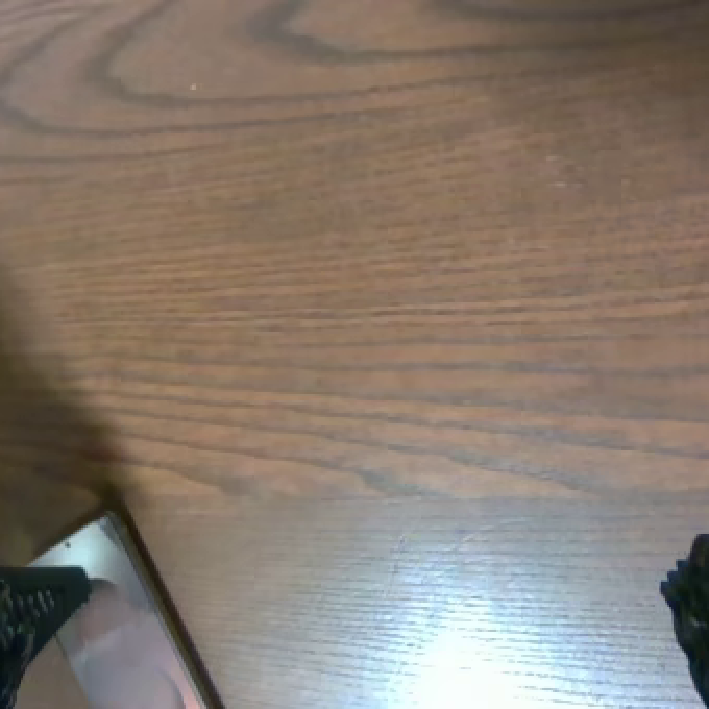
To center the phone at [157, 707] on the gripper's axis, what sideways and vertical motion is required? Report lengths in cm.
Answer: left 8.8, then down 25.2
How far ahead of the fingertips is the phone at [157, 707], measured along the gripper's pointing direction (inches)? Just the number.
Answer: 7.4
